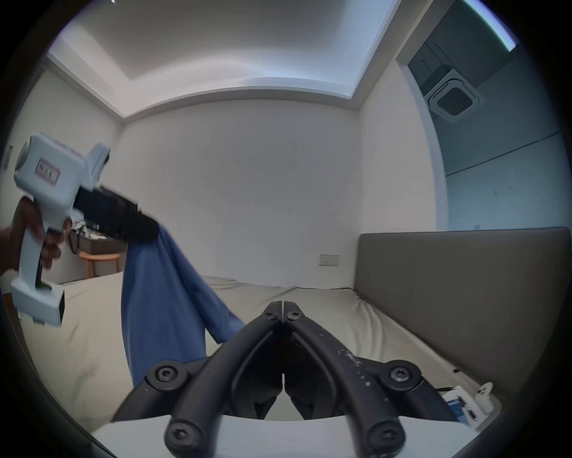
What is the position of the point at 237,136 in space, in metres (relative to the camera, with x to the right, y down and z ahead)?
(-0.472, -0.901, 1.430)

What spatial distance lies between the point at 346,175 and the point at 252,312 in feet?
4.402

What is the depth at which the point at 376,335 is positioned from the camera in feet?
2.049

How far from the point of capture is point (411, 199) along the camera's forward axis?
0.800 metres

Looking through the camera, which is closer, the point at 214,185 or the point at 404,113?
the point at 404,113

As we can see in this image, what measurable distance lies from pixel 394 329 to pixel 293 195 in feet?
3.986

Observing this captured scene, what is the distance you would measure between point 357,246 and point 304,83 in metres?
1.804

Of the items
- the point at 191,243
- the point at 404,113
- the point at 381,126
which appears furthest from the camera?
the point at 191,243

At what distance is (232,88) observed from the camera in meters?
1.297

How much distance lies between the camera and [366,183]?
1385 mm

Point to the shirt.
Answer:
[161, 297]

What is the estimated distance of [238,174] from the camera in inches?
55.80

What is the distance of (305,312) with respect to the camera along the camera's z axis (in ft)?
2.960

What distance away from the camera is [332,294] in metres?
1.250

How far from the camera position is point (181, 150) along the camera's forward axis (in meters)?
1.406

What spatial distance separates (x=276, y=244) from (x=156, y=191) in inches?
53.78

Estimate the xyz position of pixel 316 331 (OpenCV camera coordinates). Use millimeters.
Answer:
(14, 49, 71)
